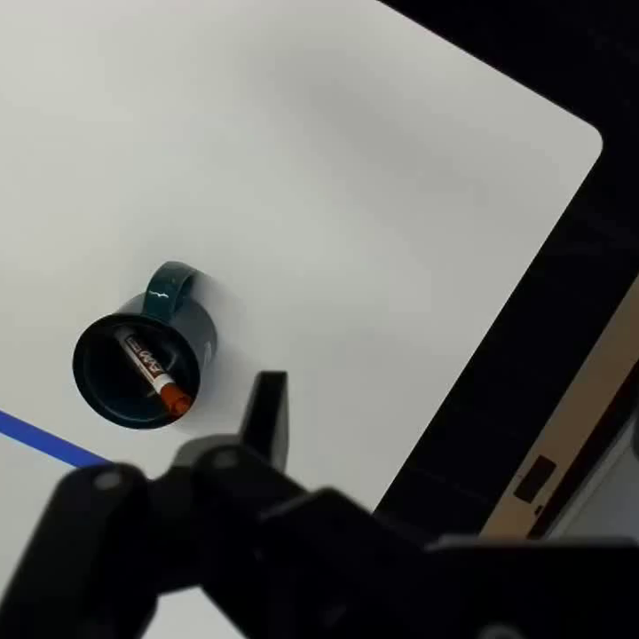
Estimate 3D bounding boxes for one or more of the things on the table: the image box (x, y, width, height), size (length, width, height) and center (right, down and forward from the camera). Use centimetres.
dark green mug: [73, 262, 144, 167], [12.8, 9.7, 9.1], [-13.7, 1.8, 57.3] cm

